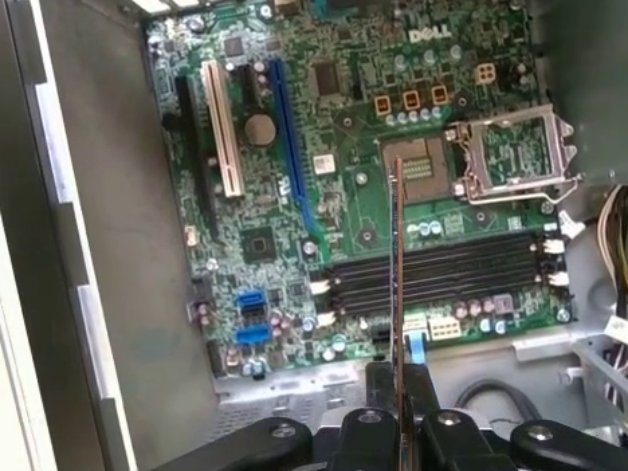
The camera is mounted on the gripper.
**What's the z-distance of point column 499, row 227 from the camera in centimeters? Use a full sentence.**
From the viewpoint of this photo, point column 499, row 227 is 34 cm away.

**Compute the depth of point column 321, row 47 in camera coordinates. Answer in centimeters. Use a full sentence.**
The camera is separated from point column 321, row 47 by 34 cm.

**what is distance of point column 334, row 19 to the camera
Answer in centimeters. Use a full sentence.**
The distance from the camera to point column 334, row 19 is 34 cm.

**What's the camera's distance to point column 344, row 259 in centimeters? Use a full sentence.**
Along the camera's viewing axis, point column 344, row 259 is 35 cm out.

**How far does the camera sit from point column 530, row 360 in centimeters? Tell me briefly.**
Point column 530, row 360 is at a depth of 36 cm.

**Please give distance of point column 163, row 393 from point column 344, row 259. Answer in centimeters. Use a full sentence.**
Point column 344, row 259 lies at a distance from point column 163, row 393 of about 13 cm.

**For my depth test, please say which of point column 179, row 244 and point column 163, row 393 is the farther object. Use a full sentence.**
Seen from the camera, of point column 179, row 244 and point column 163, row 393 the further one is point column 179, row 244.

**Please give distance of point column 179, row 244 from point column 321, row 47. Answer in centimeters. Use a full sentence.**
Point column 179, row 244 and point column 321, row 47 are 16 cm apart.

